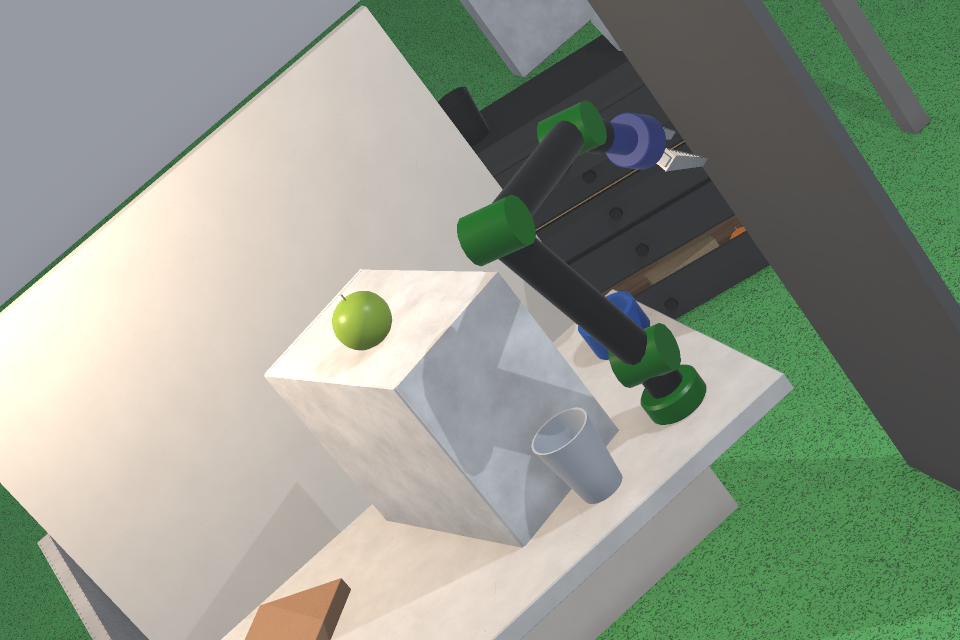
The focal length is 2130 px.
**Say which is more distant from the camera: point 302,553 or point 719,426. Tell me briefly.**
Point 302,553, it's more distant.

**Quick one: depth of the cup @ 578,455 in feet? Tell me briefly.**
Its depth is about 8.9 ft.

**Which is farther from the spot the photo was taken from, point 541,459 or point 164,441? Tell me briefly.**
The farther one is point 164,441.

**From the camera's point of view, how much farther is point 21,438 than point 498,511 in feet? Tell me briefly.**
Estimated 1.4 ft.

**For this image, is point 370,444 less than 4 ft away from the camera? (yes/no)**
No.

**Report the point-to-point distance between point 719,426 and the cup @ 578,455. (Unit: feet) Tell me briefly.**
They're about 0.6 ft apart.

